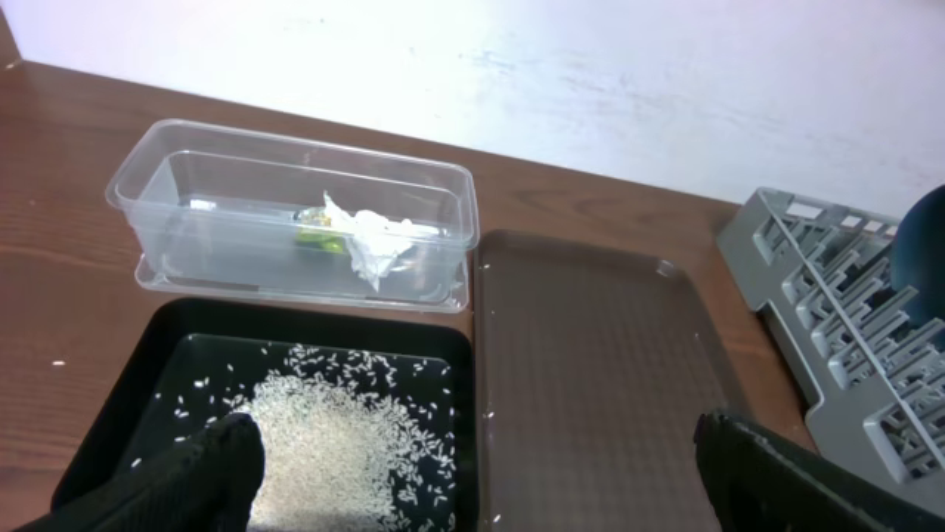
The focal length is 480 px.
Say whether the black tray at (136, 429) is less than 170 mm from the pincer tips.
A. No
B. Yes
-> A
